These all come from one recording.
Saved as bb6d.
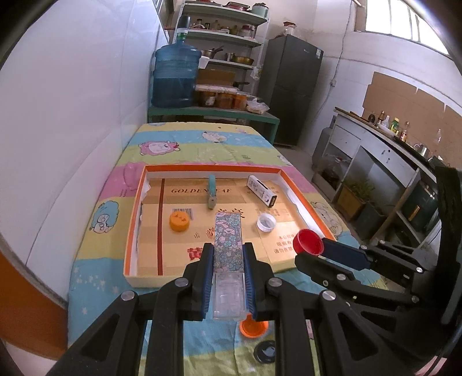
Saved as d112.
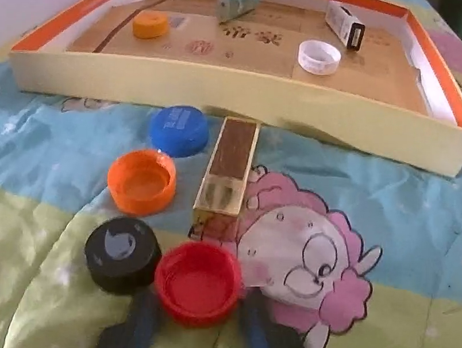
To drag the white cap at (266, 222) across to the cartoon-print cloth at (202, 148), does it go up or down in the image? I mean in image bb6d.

up

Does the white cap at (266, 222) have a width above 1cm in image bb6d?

yes

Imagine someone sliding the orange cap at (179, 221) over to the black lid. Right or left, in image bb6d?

right

